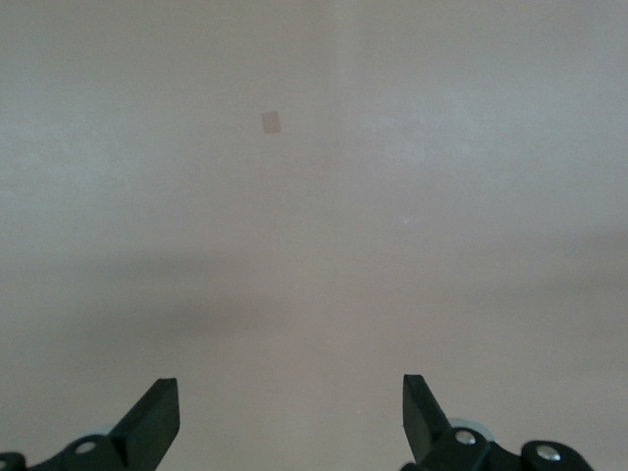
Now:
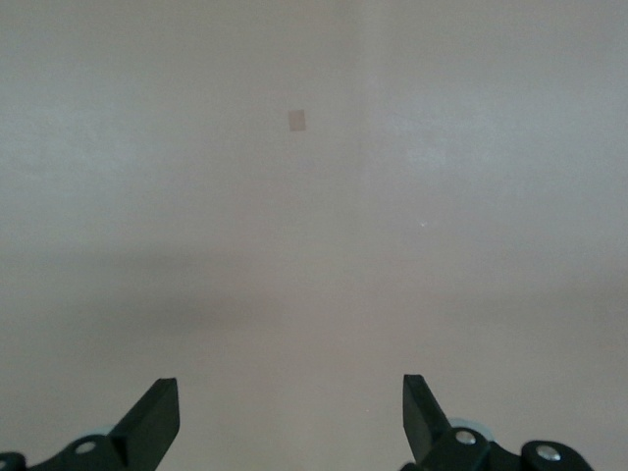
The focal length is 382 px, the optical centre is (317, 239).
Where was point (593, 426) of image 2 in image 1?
[589, 416]
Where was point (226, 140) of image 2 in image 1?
[200, 146]
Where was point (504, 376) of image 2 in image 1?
[497, 370]
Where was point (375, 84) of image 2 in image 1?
[348, 82]
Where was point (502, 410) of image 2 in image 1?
[496, 405]
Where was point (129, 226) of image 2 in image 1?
[107, 237]
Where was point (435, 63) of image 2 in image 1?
[408, 56]
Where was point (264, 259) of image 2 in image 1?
[246, 264]
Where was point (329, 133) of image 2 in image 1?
[304, 134]
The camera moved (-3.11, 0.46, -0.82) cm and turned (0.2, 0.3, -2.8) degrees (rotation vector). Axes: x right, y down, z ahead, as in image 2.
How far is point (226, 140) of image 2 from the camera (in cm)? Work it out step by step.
In image 1: (200, 146)
Lens distortion: small
With the camera's turn undone = (200, 146) rotated by (-0.2, -0.3, 2.8) degrees = (203, 142)
Shift in x = 203 - 226 = -23 px
Pixels from centre = 203 - 317 = -114 px
Depth = (focal length × move right - pixels from centre × move ahead) / shift = (382 × (-3.11) - (-114) × (-0.82)) / (-23) = (-1188.02 - 93.48) / (-23) = -1281.5 / (-23) = 55.7 cm
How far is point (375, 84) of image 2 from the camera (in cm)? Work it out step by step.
In image 1: (348, 82)
Lens distortion: small
With the camera's turn undone = (348, 82) rotated by (-0.2, -0.3, 2.8) degrees = (354, 85)
Shift in x = 354 - 375 = -21 px
Pixels from centre = 354 - 317 = 37 px
Depth = (focal length × move right - pixels from centre × move ahead) / shift = (382 × (-3.11) - 37 × (-0.82)) / (-21) = (-1188.02 - (-30.34)) / (-21) = -1157.68 / (-21) = 55.1 cm
